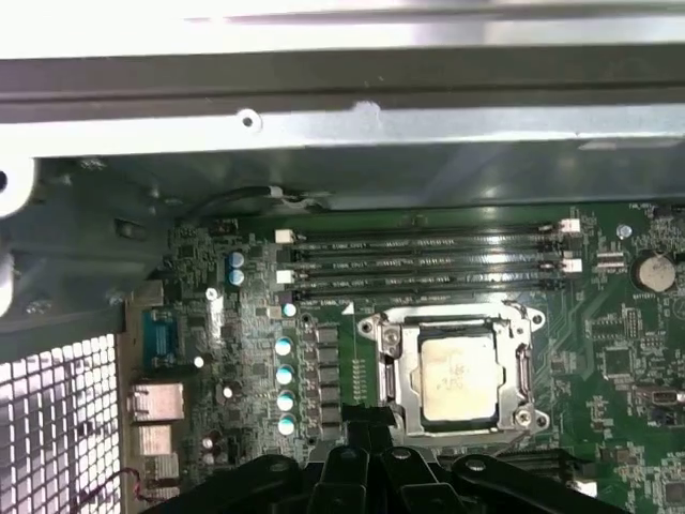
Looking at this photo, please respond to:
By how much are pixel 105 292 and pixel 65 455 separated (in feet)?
0.20

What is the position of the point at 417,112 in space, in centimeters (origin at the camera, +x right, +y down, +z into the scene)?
(1.5, -2.9, 8.3)

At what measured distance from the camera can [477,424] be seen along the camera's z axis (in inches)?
8.96

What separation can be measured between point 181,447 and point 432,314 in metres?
0.15

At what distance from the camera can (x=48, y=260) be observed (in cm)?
10.9

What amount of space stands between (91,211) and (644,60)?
0.14 m

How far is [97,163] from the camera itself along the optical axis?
12.1cm

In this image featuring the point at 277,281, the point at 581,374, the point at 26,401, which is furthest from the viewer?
the point at 581,374

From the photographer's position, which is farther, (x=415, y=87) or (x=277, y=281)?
(x=277, y=281)

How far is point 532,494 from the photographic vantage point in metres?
0.10

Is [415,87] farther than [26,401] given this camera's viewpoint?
No

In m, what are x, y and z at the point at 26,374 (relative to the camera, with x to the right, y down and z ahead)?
(-0.102, 0.036, 0.136)

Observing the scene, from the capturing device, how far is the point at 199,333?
0.23 meters

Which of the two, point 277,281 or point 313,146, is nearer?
point 313,146

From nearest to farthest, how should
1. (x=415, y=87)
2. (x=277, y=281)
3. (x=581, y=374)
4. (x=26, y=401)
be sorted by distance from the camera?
(x=415, y=87), (x=26, y=401), (x=277, y=281), (x=581, y=374)

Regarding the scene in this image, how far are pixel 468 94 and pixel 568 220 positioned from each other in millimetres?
165

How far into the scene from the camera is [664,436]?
9.25 inches

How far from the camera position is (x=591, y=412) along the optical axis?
23.4cm

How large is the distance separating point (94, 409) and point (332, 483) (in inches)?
4.99

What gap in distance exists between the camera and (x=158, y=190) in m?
0.16

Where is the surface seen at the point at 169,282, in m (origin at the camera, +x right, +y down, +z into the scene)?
(-0.094, 0.011, 0.230)

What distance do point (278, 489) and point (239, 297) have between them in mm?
139

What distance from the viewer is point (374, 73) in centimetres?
8.2
